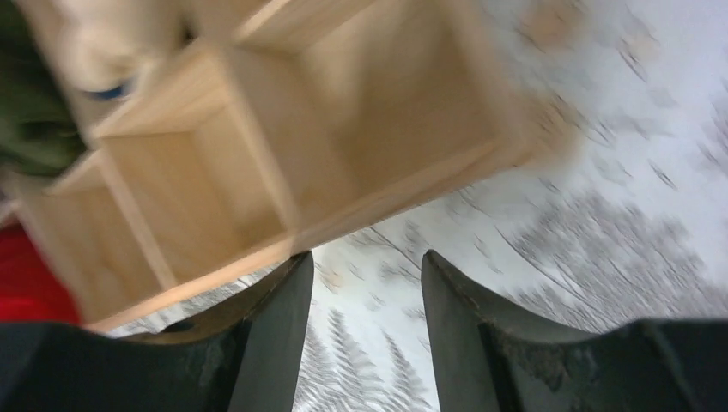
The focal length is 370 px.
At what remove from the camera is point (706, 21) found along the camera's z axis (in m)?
0.117

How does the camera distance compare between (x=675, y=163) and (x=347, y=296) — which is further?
(x=347, y=296)

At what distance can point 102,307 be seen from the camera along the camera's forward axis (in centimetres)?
19.0

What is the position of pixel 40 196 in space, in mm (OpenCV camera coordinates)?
(-168, -7, 189)

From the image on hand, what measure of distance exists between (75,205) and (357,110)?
0.162 metres

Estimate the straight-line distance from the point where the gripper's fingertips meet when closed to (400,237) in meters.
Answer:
0.030

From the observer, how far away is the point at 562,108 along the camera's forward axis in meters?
0.137

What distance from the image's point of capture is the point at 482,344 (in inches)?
2.80

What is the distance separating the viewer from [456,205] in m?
0.160

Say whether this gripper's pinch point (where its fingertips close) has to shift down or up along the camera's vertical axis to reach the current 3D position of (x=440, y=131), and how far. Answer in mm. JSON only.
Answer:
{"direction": "up", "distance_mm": 49}

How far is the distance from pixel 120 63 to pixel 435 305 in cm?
14.1

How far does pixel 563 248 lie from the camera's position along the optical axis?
14.9 cm

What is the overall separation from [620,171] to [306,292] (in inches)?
4.89

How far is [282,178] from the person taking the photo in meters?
0.123

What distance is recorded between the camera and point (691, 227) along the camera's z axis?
131 mm

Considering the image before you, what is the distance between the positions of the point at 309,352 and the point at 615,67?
0.197 meters

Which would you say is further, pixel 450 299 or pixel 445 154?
pixel 445 154

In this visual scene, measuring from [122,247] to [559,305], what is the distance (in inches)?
8.71

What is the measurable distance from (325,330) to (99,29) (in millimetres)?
165

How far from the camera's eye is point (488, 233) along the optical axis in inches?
6.24

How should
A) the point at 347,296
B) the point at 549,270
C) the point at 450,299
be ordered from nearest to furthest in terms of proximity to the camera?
the point at 450,299 < the point at 549,270 < the point at 347,296

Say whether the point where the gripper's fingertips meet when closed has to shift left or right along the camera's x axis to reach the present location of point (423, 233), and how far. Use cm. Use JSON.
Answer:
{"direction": "right", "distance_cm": 2.6}

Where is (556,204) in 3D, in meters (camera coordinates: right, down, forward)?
(0.075, -0.002, 0.146)

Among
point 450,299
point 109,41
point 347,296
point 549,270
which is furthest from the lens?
point 347,296

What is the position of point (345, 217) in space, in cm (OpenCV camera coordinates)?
(-0.7, 0.2, 11.6)

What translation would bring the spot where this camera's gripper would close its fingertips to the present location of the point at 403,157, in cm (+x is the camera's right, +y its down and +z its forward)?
(1.5, -4.0, 0.2)

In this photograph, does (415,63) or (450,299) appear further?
(415,63)
